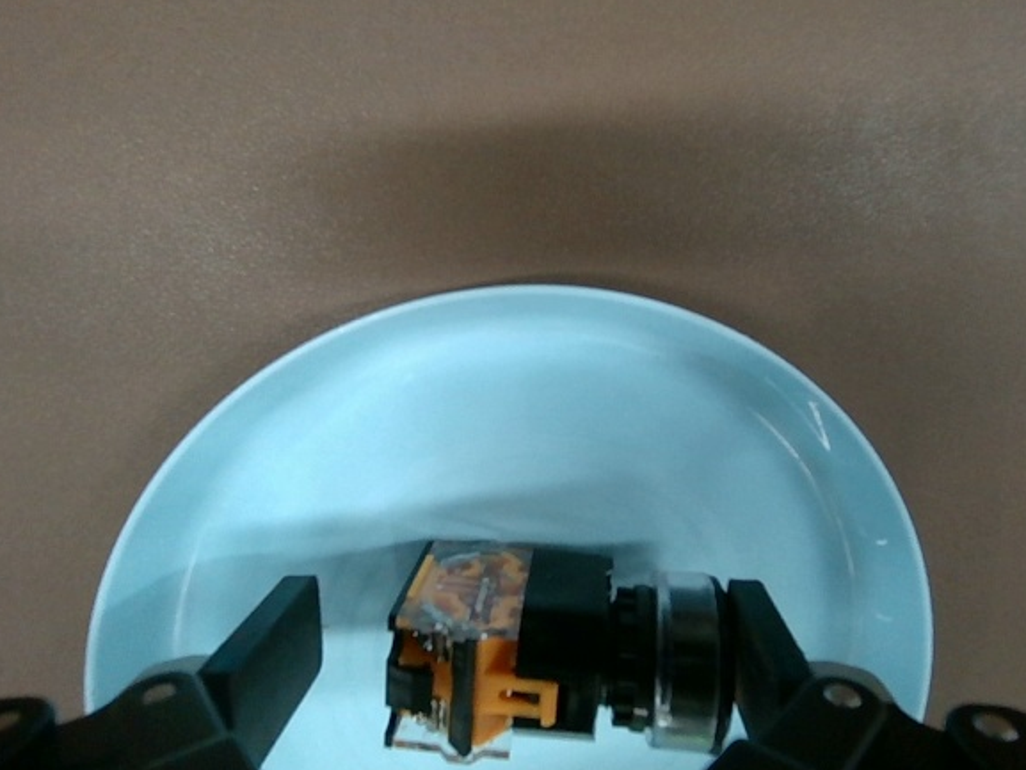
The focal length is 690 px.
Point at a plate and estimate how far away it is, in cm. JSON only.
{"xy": [621, 424], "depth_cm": 15.3}
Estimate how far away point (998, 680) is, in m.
0.187
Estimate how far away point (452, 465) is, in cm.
15.3
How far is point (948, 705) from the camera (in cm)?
18.7
